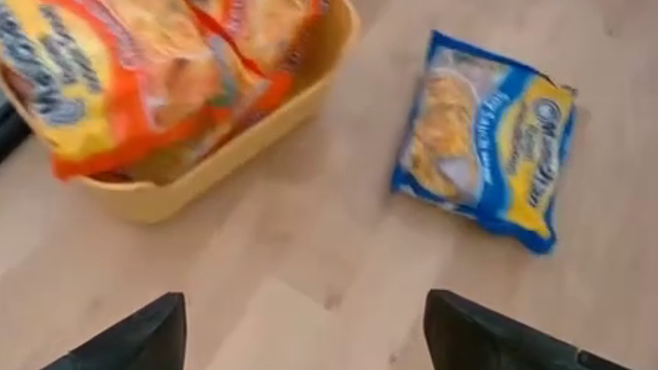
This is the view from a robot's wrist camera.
Along the tool's pointing axis, how far past the tip is the blue-and-yellow noodle packet at pixel (482, 156)?
Options: 8 in | 16 in | 4 in | 2 in
8 in
How should I move, left or right, to get my gripper in line with the blue-and-yellow noodle packet at pixel (482, 156)?
Options: right | left
right
